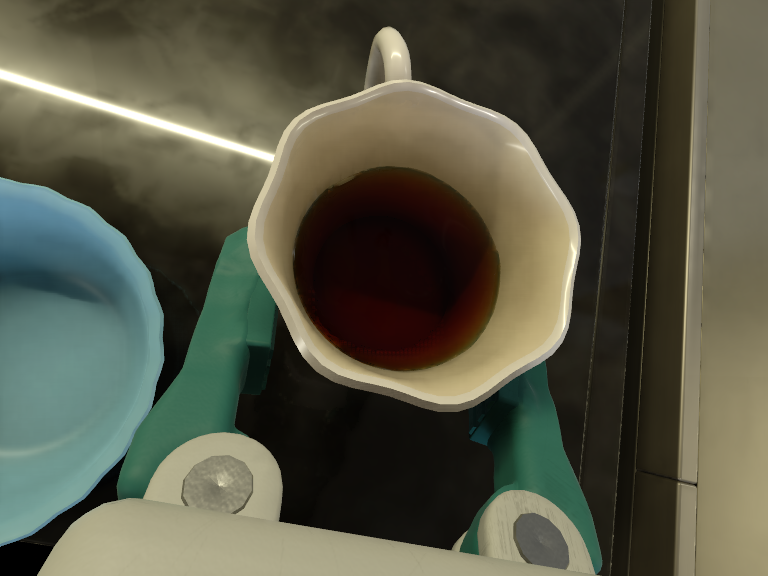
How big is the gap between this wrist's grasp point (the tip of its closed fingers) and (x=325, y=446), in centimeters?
10.8

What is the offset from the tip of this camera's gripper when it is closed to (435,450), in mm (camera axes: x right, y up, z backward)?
(26, -78, -86)

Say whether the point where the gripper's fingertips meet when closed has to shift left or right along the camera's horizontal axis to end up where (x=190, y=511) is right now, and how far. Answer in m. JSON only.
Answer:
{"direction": "left", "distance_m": 0.020}

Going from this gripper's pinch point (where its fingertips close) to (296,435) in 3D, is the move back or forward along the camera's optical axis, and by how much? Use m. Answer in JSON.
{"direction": "forward", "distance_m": 0.074}

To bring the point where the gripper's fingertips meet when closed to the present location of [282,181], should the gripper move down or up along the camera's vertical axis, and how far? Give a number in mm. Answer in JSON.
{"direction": "up", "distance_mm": 22}

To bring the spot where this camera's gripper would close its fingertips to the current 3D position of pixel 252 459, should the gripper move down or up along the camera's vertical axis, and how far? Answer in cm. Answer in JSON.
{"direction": "down", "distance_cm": 2.4}

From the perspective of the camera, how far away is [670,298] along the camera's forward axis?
272 millimetres

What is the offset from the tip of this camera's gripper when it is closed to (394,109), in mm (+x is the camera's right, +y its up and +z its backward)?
(3, 42, 27)

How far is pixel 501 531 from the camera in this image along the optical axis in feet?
0.22

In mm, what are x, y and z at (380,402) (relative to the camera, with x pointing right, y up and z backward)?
(-2, -56, -209)

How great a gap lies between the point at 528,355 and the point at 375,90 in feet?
0.21

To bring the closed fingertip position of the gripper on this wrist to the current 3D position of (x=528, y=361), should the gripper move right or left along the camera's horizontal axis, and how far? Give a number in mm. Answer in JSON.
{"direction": "right", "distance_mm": 29}

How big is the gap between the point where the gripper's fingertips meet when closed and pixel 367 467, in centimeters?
11.4

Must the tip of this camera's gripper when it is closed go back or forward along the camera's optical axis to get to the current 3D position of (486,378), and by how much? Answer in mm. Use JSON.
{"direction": "back", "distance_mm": 40}

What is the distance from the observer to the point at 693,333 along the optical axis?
25.7cm

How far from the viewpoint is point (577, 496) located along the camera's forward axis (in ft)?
0.26

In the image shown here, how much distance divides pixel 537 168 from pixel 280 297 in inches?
2.48

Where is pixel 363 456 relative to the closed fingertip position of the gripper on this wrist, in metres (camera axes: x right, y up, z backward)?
(-0.009, -0.078, -0.079)

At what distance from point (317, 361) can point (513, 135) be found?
6.6 centimetres

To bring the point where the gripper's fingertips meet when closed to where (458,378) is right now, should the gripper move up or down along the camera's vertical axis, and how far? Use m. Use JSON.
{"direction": "down", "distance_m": 0.017}
